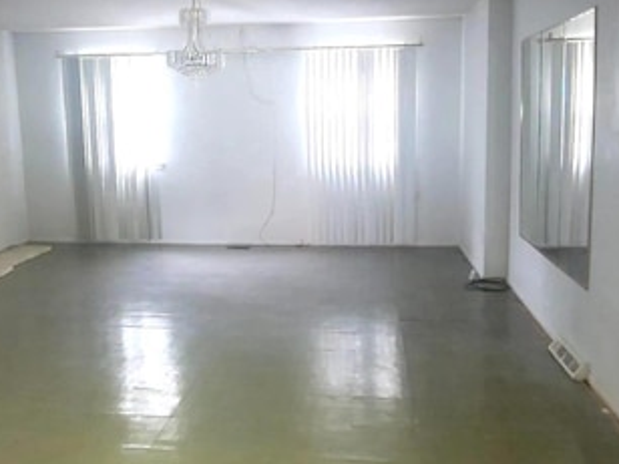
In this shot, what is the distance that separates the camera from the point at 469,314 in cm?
445

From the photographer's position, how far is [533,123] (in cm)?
422

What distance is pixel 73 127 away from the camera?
6.49m

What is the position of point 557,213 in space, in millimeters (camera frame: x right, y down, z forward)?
(1489, -121, 3748)

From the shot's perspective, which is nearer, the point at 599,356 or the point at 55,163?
the point at 599,356

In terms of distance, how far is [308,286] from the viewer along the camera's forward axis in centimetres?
515

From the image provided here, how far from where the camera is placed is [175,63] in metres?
5.36

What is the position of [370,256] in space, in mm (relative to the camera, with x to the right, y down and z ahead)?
(600, 227, 6163)

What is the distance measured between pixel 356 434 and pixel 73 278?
11.8 feet

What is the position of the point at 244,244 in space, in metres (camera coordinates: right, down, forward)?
(-0.74, 0.12, 6.71)

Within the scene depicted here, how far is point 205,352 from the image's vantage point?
147 inches

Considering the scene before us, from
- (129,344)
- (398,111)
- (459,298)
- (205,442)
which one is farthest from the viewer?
(398,111)

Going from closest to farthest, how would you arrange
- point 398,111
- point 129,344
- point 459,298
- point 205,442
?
point 205,442
point 129,344
point 459,298
point 398,111

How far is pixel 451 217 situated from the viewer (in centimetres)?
651

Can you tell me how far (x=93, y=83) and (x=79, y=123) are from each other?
0.48 metres

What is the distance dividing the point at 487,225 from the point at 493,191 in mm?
308

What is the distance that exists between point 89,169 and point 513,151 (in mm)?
4404

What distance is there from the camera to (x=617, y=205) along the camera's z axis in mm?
2854

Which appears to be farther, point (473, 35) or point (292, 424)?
point (473, 35)

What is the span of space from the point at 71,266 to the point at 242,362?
3.04 metres

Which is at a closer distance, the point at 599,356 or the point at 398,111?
the point at 599,356

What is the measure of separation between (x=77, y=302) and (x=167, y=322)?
0.96 m

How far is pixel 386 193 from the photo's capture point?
6408mm
